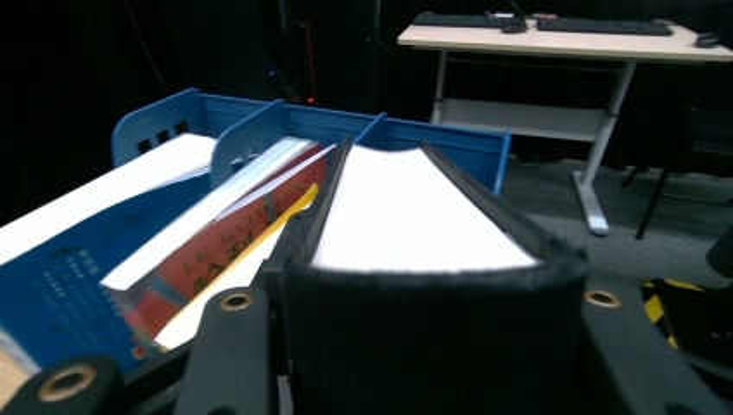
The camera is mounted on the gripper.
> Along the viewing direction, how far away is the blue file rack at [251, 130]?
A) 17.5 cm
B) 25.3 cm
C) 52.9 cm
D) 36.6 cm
B
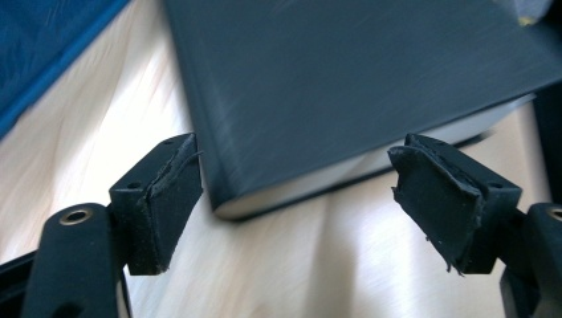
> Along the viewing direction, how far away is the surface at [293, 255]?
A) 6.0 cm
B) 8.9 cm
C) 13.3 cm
C
